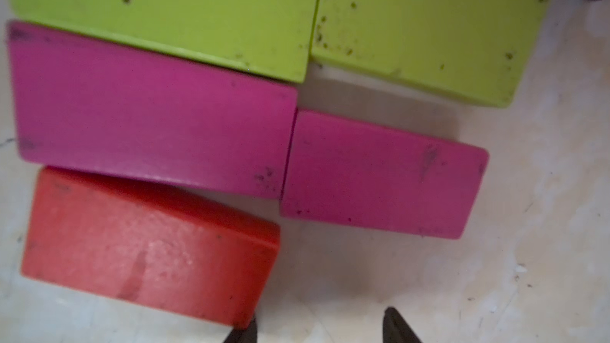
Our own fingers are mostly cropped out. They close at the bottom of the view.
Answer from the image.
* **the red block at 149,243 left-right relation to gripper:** Left.
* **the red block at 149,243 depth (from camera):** 6.9 cm.
